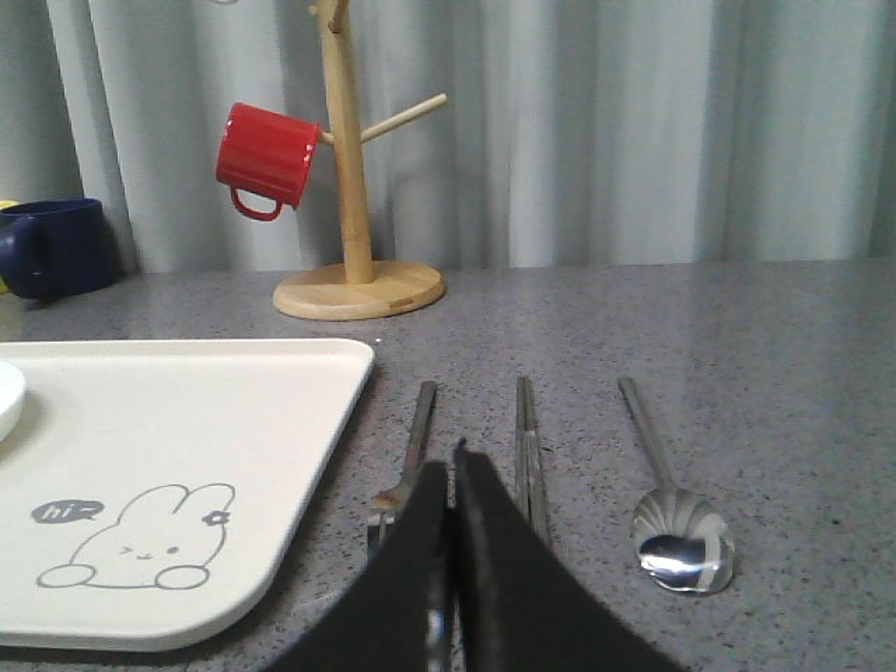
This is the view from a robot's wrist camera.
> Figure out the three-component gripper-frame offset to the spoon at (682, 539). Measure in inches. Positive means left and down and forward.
[-3.4, 4.0, 4.8]
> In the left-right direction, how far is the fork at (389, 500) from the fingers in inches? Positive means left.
1.0
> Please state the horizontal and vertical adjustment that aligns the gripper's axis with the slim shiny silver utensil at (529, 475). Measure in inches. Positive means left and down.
[-1.4, 4.3]
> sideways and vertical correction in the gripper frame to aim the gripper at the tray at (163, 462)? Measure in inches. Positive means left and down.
[5.7, 4.7]
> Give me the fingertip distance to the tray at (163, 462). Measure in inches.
10.8
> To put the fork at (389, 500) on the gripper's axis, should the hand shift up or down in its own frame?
down
